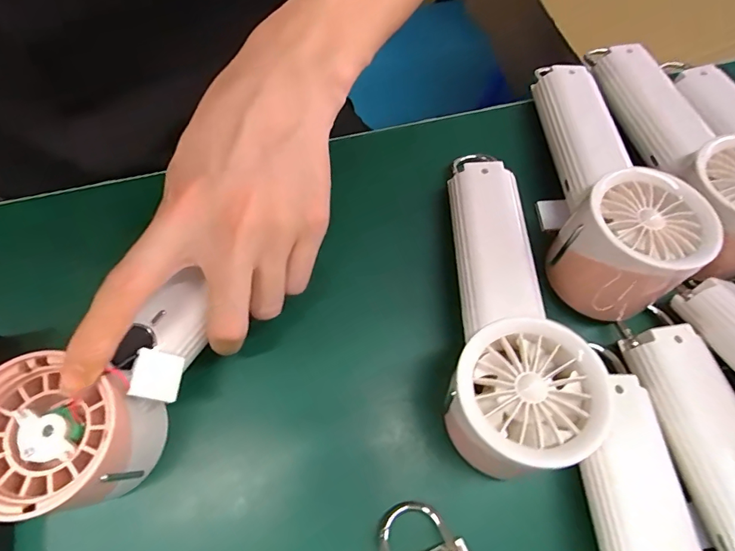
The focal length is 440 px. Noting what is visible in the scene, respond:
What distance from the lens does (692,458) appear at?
214 mm

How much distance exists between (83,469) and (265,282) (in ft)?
0.34

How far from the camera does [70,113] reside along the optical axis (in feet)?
0.83

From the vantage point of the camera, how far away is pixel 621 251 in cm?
21.0

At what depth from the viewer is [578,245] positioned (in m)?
0.23

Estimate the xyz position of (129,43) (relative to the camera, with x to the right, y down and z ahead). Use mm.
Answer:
(-130, -127, 237)

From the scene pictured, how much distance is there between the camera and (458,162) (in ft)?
0.94

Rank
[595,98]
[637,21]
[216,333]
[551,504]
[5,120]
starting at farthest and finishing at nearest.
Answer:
[637,21] > [595,98] > [5,120] > [551,504] > [216,333]

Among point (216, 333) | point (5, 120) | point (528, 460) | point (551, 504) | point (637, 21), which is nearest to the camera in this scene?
point (528, 460)

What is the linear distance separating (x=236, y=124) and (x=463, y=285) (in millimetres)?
139

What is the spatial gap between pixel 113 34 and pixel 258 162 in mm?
123

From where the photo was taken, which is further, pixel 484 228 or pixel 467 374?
pixel 484 228

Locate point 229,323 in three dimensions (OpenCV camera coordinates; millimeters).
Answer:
(-61, 21, 192)

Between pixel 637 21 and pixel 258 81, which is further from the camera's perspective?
pixel 637 21

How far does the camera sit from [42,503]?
16.5 cm

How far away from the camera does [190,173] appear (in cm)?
19.0

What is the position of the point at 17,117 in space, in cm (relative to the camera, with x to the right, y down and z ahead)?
(-20.4, -9.2, 25.3)

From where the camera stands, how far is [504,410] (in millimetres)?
193

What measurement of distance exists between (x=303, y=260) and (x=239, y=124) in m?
0.07

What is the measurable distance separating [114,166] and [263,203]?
0.462ft

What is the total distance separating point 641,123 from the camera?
0.903 feet

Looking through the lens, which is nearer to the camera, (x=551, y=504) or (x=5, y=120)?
(x=551, y=504)

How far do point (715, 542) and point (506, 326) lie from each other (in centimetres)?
13.8
